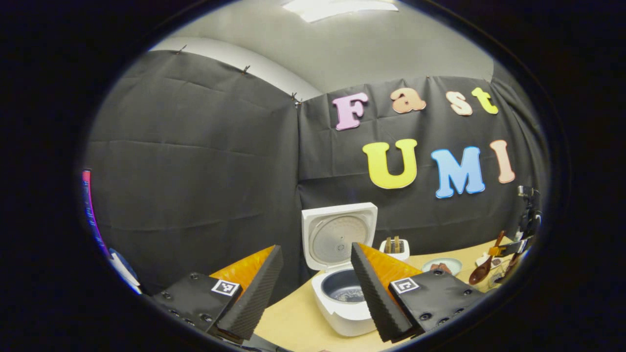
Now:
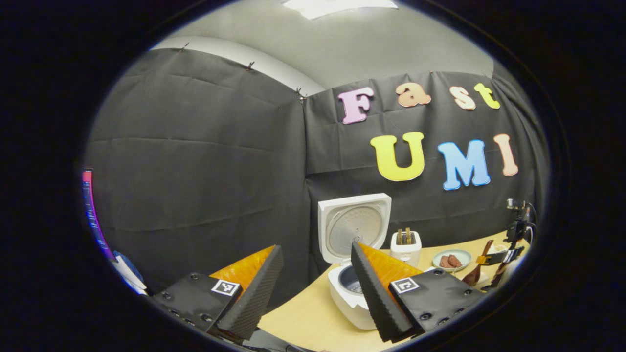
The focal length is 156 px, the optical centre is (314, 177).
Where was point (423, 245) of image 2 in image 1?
[412, 254]
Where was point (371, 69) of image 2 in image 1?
[368, 73]
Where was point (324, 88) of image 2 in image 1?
[321, 92]
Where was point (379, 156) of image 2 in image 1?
[371, 163]
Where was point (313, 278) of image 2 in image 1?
[302, 282]
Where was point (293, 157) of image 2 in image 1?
[286, 162]
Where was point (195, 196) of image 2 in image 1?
[187, 199]
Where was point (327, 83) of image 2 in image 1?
[325, 88]
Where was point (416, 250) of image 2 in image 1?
[405, 258]
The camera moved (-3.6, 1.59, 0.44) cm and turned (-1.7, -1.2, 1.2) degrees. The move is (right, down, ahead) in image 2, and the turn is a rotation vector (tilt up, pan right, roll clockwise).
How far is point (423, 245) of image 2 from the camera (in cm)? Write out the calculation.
Match in image 1: (412, 254)
Lens distortion: too large to triangulate
Depth: about 70.5 cm
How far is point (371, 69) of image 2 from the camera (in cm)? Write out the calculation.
Match in image 1: (368, 73)
Lens distortion: too large to triangulate
Depth: about 202.5 cm
